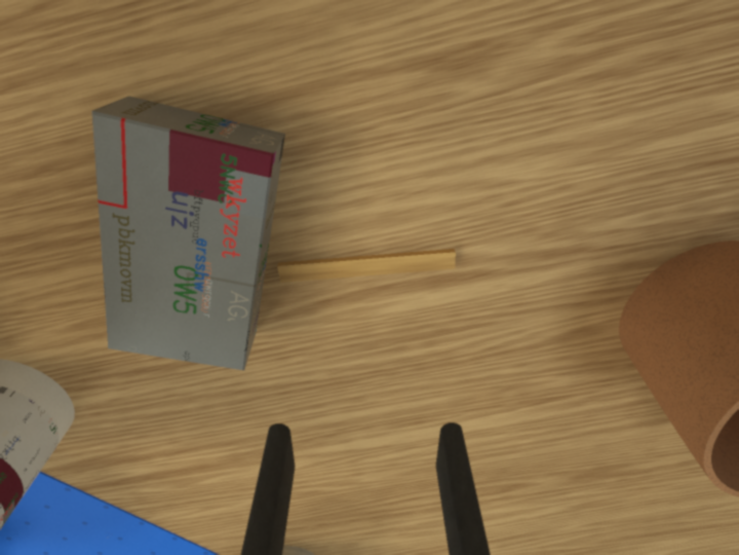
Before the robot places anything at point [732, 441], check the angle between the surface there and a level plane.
87 degrees

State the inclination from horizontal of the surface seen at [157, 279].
0 degrees

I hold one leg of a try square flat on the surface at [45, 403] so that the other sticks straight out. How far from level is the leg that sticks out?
1 degree

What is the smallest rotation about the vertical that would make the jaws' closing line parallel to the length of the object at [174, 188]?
76 degrees

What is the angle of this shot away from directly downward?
31 degrees

